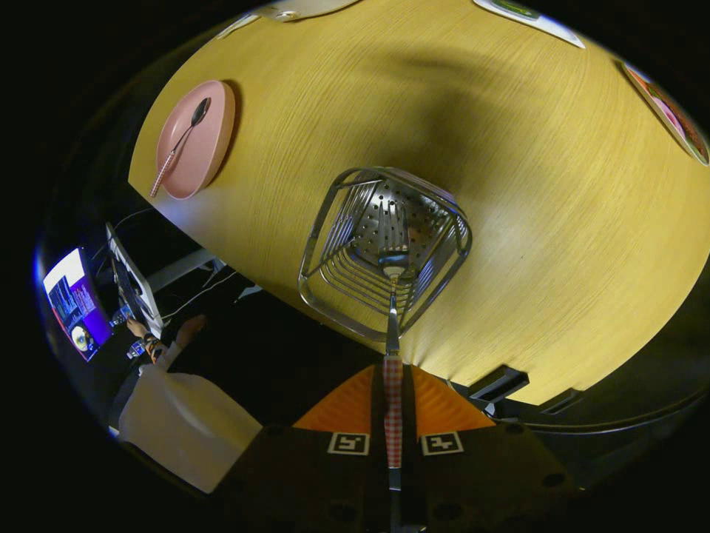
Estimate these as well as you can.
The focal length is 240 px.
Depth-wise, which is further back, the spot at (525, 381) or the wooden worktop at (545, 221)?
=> The spot at (525, 381)
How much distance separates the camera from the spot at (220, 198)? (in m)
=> 0.267 m
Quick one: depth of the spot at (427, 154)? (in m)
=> 0.172 m
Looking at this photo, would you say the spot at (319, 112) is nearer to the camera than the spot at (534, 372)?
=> Yes
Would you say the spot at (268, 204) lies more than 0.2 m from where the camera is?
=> Yes
